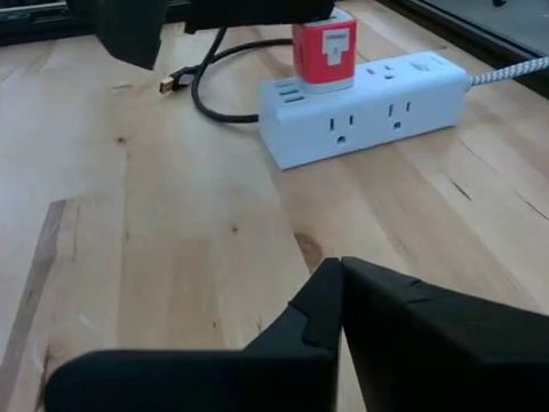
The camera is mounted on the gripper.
The spot at pixel x=342, y=213 appears at a camera distance of 20.1 centimeters.
From the lens, the red charger at x=324, y=52 is about 20.2 centimeters away.
The spot at pixel x=160, y=253 is at a depth of 19.2 centimeters.
From the red charger at x=324, y=52 to the spot at pixel x=124, y=285 it is 15.8 centimeters.
The nearer to the camera, of the spot at pixel x=225, y=93 and the spot at pixel x=124, y=285, is the spot at pixel x=124, y=285.
The actual distance between the spot at pixel x=454, y=53 and the spot at pixel x=482, y=173 is close to 19.4 centimeters.
